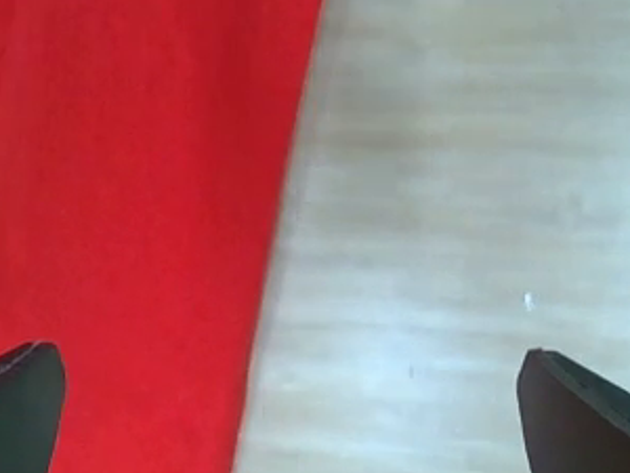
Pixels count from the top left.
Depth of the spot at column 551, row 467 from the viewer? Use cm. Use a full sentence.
Measured from the camera, the spot at column 551, row 467 is 13.4 centimeters away.
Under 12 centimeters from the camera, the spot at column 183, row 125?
Nope
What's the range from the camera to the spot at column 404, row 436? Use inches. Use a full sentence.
The spot at column 404, row 436 appears at a camera distance of 11.1 inches.
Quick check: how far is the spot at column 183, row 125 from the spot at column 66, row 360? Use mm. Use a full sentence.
Measured in 3D, the distance from the spot at column 183, row 125 to the spot at column 66, row 360 is 98 millimeters.
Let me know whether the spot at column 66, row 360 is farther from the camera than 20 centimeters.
Yep
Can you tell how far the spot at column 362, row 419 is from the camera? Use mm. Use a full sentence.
The spot at column 362, row 419 lies at roughly 284 millimeters from the camera.
